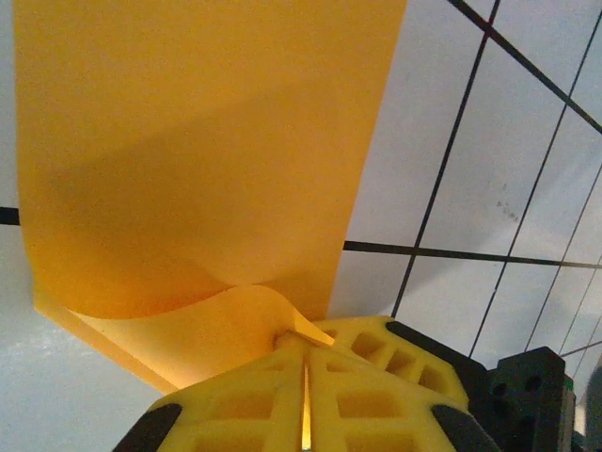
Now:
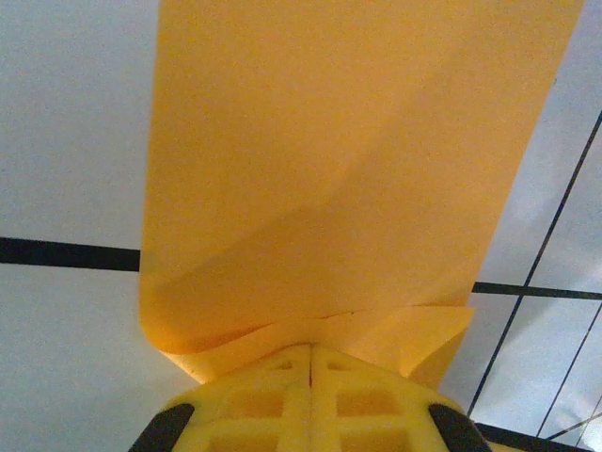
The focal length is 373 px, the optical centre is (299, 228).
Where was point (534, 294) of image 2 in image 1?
[427, 254]
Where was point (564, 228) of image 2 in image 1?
[447, 197]
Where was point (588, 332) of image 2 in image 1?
[495, 290]
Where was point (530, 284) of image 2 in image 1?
[420, 246]
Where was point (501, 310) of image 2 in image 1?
[395, 267]
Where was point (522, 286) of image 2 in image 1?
[412, 247]
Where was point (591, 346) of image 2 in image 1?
[501, 302]
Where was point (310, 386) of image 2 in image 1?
on the gripper
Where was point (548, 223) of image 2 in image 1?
[428, 193]
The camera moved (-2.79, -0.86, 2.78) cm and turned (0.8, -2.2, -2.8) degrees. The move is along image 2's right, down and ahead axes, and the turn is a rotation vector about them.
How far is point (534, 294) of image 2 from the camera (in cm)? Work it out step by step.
Same point in image 1: (427, 254)
Lens distortion: small
With the camera's turn undone = (427, 254) rotated by (-0.8, 2.2, 2.8) degrees = (442, 266)
Shift in x = 442 − 534 = -92 px
Pixels from centre = 442 − 299 = 143 px
Depth = (focal length × move right − pixels from centre × move ahead) / shift = (373 × (-2.79) − 143 × 2.78) / (-92) = (-1040.67 − 397.54) / (-92) = -1438.21 / (-92) = 15.6 cm
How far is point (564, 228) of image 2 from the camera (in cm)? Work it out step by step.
Same point in image 1: (447, 197)
Lens distortion: small
With the camera's turn undone = (447, 197) rotated by (-0.8, 2.2, 2.8) degrees = (465, 210)
Shift in x = 465 − 564 = -99 px
Pixels from centre = 465 − 299 = 166 px
Depth = (focal length × move right − pixels from centre × move ahead) / shift = (373 × (-2.79) − 166 × 2.78) / (-99) = (-1040.67 − 461.48) / (-99) = -1502.15 / (-99) = 15.2 cm
